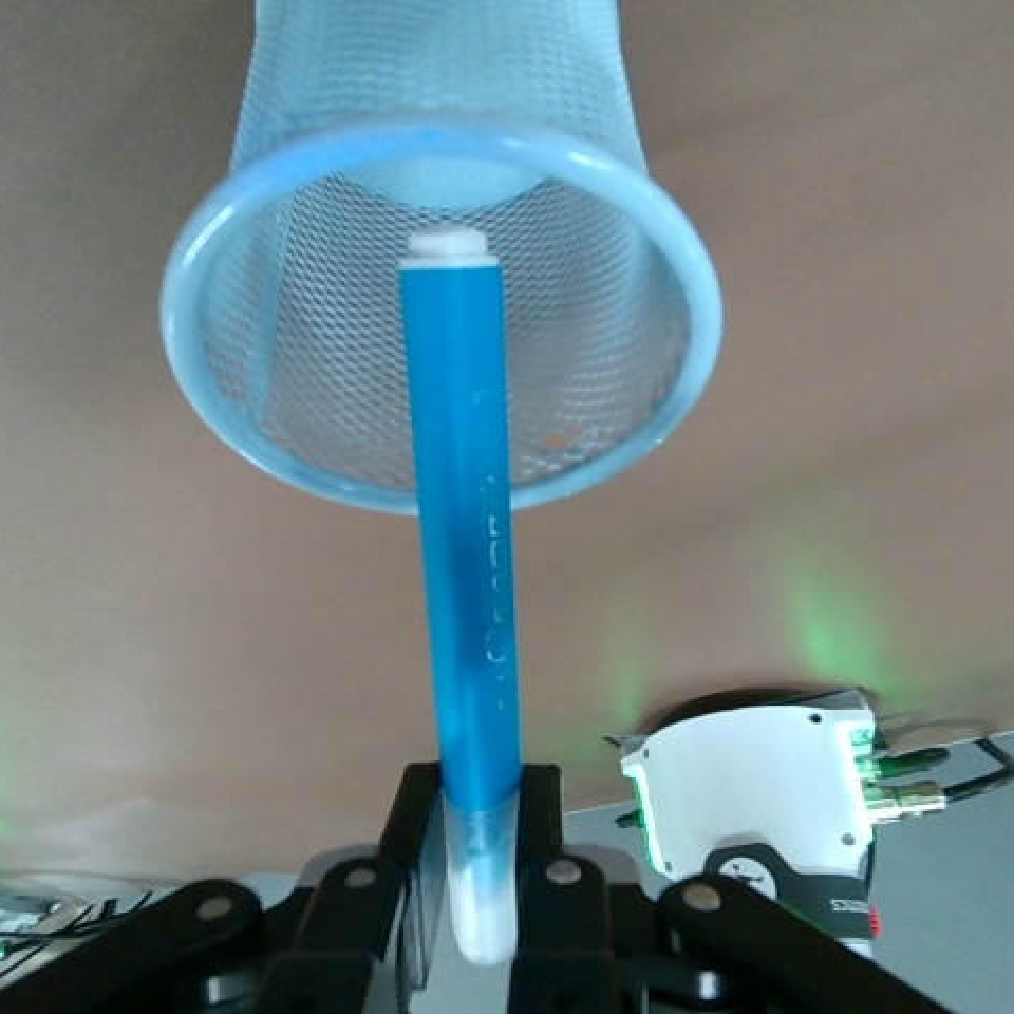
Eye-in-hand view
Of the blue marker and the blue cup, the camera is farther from the blue cup.
